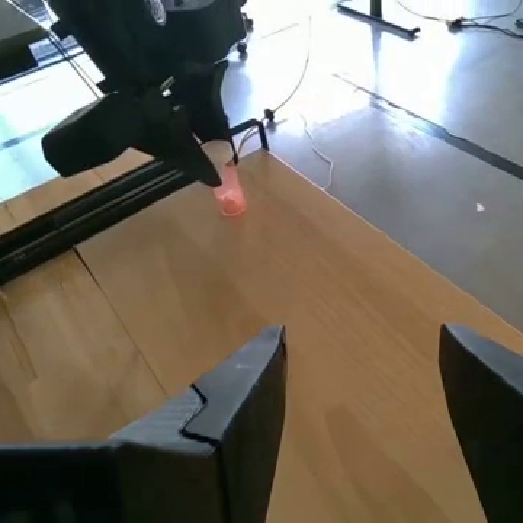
For the fingers to line up with the small pinkish-red medicine bottle at pixel (230, 196), the hand should shift 4 in left.
Measured from the camera, the small pinkish-red medicine bottle at pixel (230, 196) is 16 in away.
